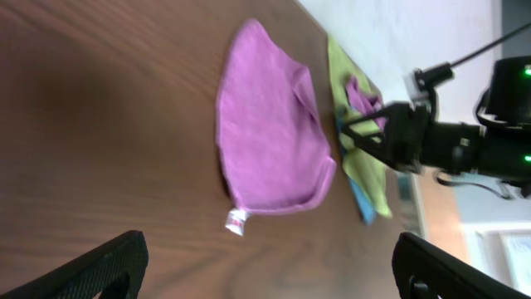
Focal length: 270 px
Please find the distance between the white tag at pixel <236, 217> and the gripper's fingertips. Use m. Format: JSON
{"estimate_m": 0.249}
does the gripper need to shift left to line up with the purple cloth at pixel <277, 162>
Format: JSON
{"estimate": false}
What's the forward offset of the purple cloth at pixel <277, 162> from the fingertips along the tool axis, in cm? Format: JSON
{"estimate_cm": 30.0}
